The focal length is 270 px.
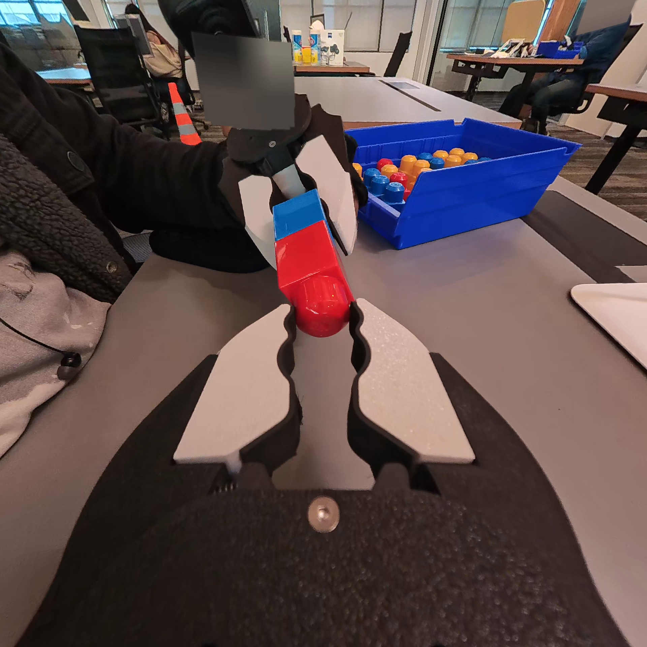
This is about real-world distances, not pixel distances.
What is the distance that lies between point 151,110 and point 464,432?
3931mm

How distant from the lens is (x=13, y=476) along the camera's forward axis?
0.17 metres

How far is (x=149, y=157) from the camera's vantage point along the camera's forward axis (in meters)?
0.32

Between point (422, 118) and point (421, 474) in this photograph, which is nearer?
point (421, 474)

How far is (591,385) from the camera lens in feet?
0.75

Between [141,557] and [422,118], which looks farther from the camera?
[422,118]

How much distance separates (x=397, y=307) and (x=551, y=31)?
4.85 m

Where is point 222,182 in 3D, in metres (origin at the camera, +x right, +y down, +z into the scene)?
(-0.080, -0.112, 0.215)

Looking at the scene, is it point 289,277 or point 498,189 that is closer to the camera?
point 289,277

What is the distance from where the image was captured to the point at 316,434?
0.20m

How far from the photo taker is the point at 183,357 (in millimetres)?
243

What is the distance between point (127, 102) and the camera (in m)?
2.59

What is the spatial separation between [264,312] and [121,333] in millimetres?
136

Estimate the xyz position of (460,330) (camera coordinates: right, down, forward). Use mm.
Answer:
(136, 7, 269)

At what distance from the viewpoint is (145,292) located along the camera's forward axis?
1.001 feet

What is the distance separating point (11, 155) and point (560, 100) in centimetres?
403.4

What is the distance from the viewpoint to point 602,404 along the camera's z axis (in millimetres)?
215
